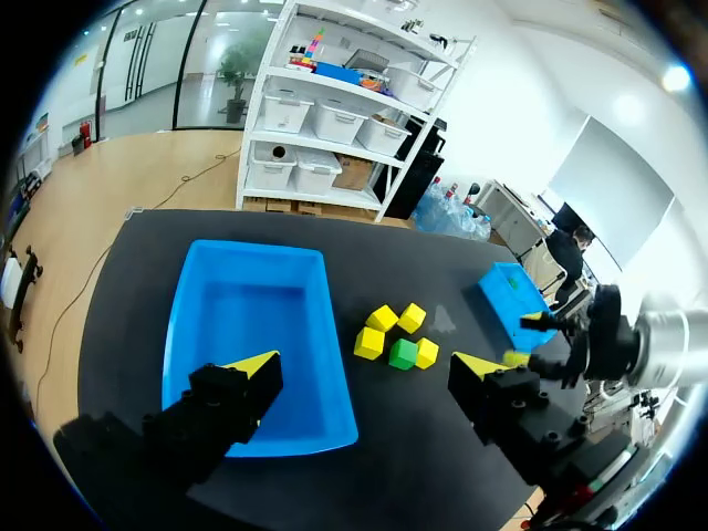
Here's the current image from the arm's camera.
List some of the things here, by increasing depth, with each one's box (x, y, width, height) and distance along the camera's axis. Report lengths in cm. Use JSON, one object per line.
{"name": "large blue plastic tray", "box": [162, 240, 196, 217], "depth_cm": 27.2}
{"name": "yellow cube", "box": [354, 327, 31, 33], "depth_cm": 28.6}
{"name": "green cube", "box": [389, 339, 29, 32], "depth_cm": 29.1}
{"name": "yellow cube", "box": [416, 337, 23, 32], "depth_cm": 31.2}
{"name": "yellow cube", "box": [366, 305, 32, 28], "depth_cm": 31.9}
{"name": "yellow cube", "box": [397, 303, 29, 31], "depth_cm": 34.2}
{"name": "large blue plastic tray", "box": [479, 262, 77, 91], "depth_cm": 46.3}
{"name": "white plastic storage box", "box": [262, 90, 52, 43], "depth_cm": 105.8}
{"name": "white plastic storage box", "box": [386, 67, 55, 44], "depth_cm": 109.9}
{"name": "white metal shelf", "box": [268, 66, 161, 56], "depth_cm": 117.5}
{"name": "white plastic storage box", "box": [313, 98, 54, 46], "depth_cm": 119.4}
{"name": "white metal shelf", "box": [251, 118, 153, 50], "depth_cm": 119.8}
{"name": "white plastic storage box", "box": [247, 143, 49, 46], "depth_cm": 129.6}
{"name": "white plastic storage box", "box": [357, 118, 55, 38], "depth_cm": 136.0}
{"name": "white plastic storage box", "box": [293, 148, 49, 47], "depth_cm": 141.7}
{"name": "cardboard box", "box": [333, 154, 40, 36], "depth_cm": 167.8}
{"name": "white metal shelf", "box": [243, 181, 139, 30], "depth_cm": 180.4}
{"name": "plastic water bottle", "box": [412, 177, 32, 46], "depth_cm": 193.9}

